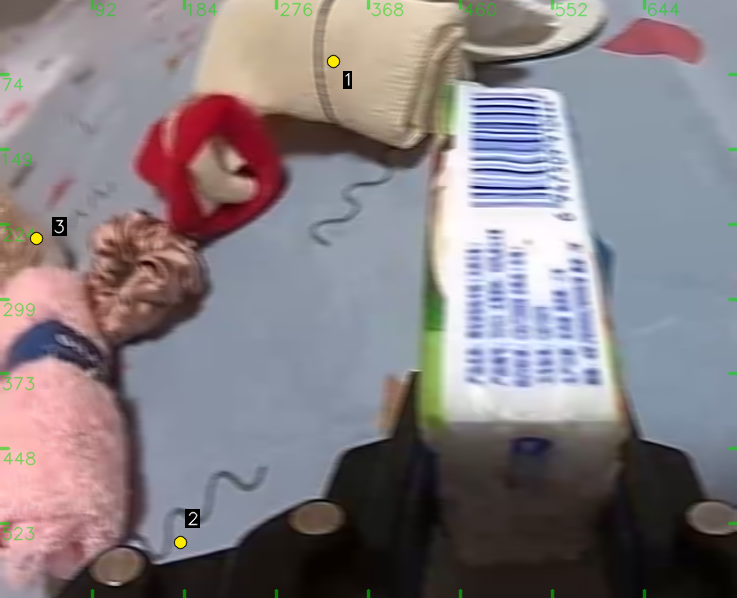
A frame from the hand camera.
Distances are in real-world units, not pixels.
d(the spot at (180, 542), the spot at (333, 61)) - 15.2 centimetres
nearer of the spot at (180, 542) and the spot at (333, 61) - the spot at (180, 542)
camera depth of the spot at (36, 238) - 28.2 centimetres
